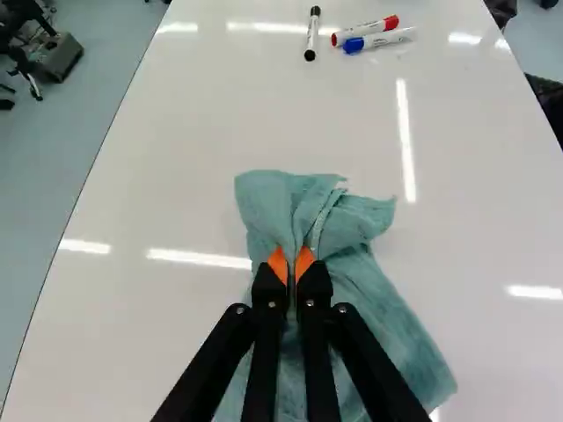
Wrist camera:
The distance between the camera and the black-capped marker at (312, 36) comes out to 0.318 m.
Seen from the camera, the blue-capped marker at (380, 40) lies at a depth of 0.320 m.
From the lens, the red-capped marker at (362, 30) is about 0.322 m away.
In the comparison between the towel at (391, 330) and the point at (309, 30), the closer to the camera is the towel at (391, 330).
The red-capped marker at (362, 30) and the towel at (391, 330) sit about 0.415 m from each other.
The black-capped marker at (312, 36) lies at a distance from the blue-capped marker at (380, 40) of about 0.105 m.
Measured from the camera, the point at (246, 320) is 0.121 m away.
